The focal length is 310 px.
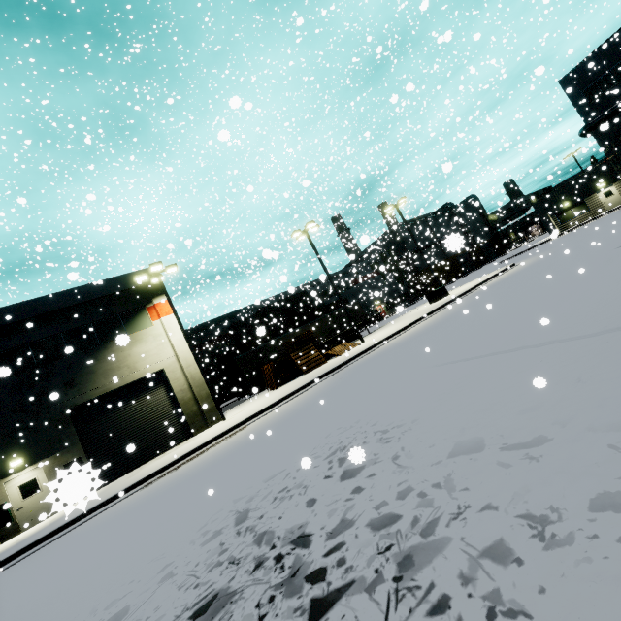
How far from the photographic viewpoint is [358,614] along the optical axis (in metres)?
2.27

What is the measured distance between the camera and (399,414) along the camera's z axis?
5.79 meters

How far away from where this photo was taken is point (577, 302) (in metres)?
7.19

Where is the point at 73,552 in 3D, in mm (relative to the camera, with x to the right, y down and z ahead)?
(-5880, 6000, 7695)

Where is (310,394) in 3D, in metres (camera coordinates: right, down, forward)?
(-0.02, 3.67, 13.59)

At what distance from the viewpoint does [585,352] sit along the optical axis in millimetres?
4508

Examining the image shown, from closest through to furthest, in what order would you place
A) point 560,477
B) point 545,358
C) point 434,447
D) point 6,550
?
1. point 560,477
2. point 434,447
3. point 545,358
4. point 6,550

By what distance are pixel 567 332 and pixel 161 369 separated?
63.9 ft

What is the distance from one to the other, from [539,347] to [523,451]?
3311mm

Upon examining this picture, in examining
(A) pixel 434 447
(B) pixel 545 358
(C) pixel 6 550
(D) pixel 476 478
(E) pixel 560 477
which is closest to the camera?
(E) pixel 560 477

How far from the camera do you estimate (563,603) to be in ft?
5.63

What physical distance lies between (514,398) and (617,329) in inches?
85.4

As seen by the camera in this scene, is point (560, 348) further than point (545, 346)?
No

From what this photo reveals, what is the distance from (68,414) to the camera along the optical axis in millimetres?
16625

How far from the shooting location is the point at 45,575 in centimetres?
695

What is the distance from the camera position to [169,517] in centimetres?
661

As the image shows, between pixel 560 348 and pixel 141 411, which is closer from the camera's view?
pixel 560 348

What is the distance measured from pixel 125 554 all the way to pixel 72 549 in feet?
12.7

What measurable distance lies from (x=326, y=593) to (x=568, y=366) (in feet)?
13.8

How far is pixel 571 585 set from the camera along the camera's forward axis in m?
1.78

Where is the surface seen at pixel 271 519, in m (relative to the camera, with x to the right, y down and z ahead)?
(-0.54, 2.89, 4.29)

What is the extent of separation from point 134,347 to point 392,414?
17759 mm

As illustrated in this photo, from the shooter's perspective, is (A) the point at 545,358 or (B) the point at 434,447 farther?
(A) the point at 545,358
